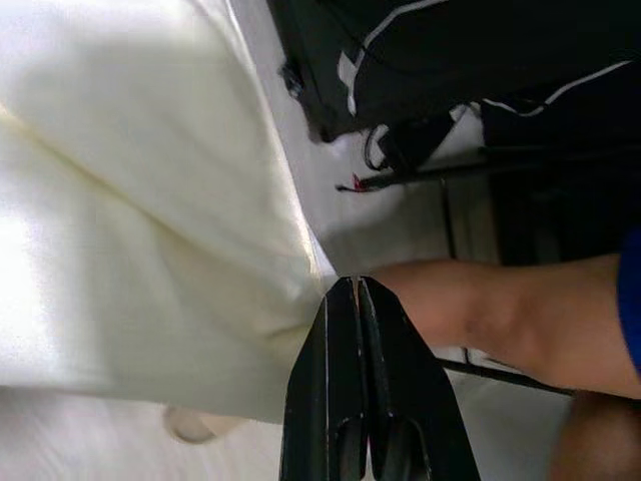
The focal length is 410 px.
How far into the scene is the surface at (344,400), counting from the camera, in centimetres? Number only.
6.8
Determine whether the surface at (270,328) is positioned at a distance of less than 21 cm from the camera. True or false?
True
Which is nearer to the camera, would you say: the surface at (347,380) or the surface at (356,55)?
surface at (347,380)
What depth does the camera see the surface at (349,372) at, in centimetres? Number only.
7.3
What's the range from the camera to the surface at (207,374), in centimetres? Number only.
10.7
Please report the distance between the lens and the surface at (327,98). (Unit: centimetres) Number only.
72.1
